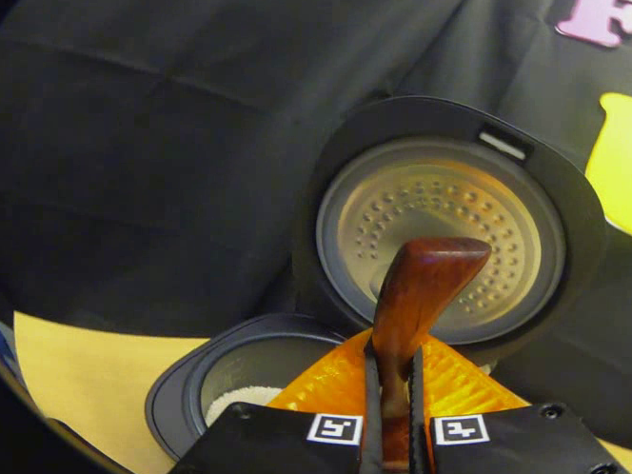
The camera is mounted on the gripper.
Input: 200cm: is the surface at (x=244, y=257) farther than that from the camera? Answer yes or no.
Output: no
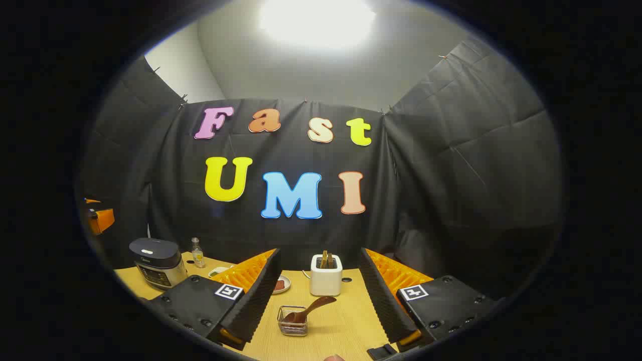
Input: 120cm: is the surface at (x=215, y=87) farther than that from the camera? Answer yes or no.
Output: yes
